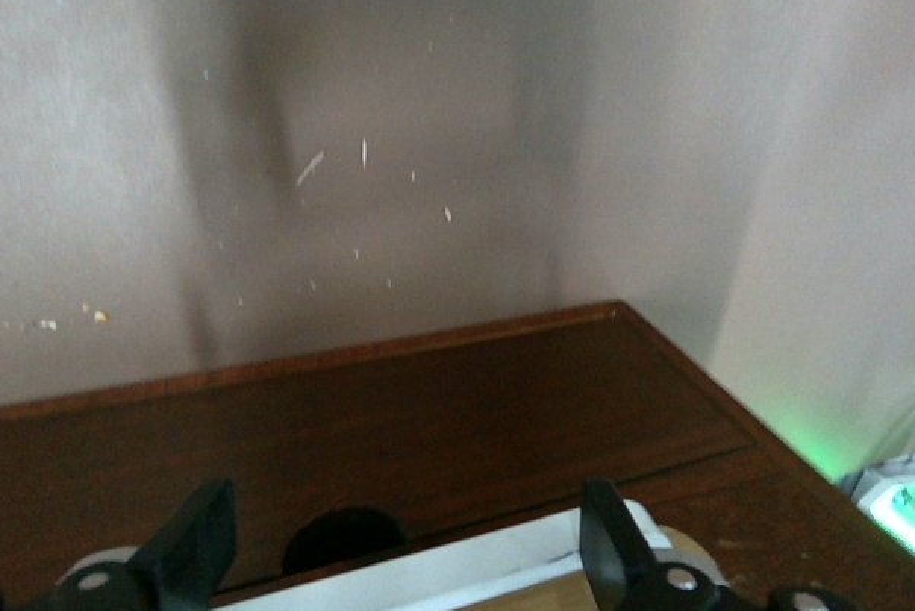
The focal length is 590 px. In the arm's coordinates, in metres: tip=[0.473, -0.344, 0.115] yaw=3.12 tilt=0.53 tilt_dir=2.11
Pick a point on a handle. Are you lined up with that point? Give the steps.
Handle: at (455, 573)
Going straight down, the gripper lands at: (405, 503)
Gap right in the picture ≈ 0.006 m
Gap up in the picture ≈ 0.001 m
Picture right, in the arm's axes = (cos(yaw), sin(yaw)) = (cos(3.12), sin(3.12)) = (-1.000, 0.022)
Picture up, in the arm's axes = (-sin(yaw), cos(yaw)) = (-0.022, -1.000)
Move = gap right × picture right + gap up × picture up = 0.006 × (-1.000, 0.022) + 0.001 × (-0.022, -1.000) = (-0.006, -0.001) m
Target = tip + move = (0.473, -0.344) + (-0.006, -0.001) = (0.467, -0.345) m
Distance to move = √((-0.006)² + (-0.001)²) = 0.006 m
Lined up (within 0.02 m)? 0.006 < 0.02, so yes
